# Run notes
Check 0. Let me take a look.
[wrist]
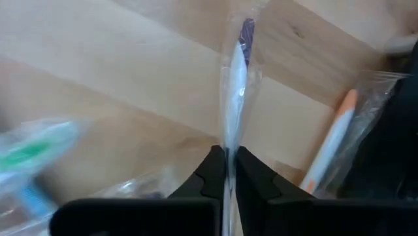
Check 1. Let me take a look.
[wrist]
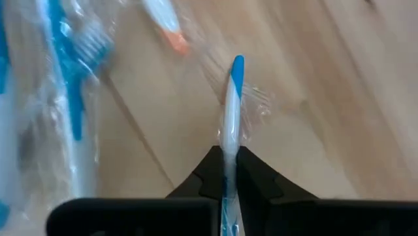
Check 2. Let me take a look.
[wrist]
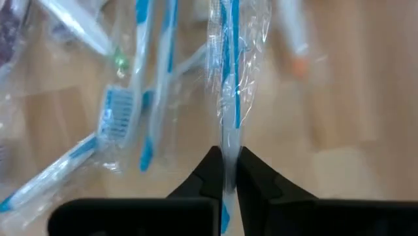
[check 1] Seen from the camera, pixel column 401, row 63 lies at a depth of 12.3 cm.
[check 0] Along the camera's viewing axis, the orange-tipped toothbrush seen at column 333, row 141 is 12.6 cm out.
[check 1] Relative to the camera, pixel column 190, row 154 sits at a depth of 11.5 cm.
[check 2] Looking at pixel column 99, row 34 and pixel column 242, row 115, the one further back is pixel column 242, row 115.
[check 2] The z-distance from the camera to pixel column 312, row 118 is 13.8 cm.
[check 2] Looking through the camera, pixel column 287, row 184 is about 6.7 cm away.
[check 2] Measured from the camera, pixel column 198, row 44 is 12.8 cm away.
